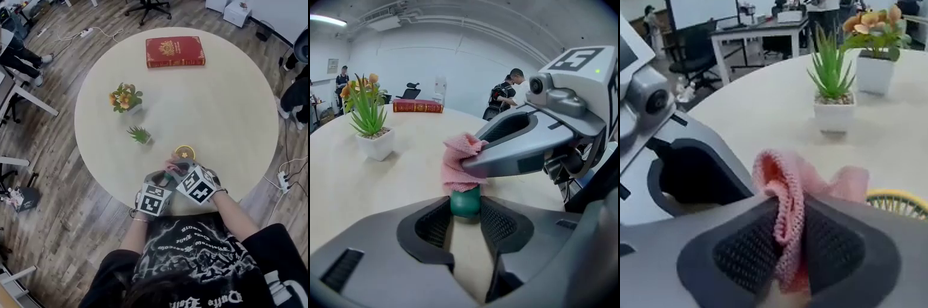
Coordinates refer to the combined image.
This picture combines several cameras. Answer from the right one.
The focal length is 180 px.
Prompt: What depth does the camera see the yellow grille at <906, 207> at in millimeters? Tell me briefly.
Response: About 112 millimetres.

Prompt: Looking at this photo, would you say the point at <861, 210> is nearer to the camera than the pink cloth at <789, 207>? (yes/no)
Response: yes

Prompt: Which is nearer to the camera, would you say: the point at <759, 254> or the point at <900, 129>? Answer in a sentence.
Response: It looks like the point at <759, 254> is nearer.

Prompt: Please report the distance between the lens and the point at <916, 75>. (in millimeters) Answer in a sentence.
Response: It's 317 millimetres away.

